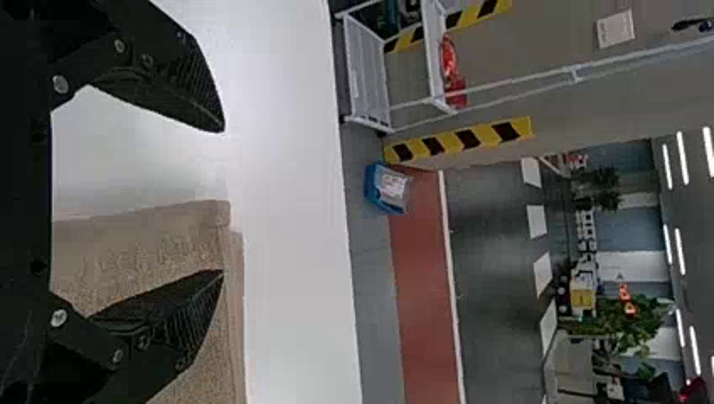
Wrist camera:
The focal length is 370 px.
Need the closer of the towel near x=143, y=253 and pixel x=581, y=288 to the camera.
the towel near x=143, y=253
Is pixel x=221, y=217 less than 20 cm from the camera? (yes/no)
no
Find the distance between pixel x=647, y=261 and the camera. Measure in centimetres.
approximately 1159.4 cm
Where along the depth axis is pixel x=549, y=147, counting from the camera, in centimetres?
approximately 208.4 cm
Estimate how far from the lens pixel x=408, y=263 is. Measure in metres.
approximately 2.270 m
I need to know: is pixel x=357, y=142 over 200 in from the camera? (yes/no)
no
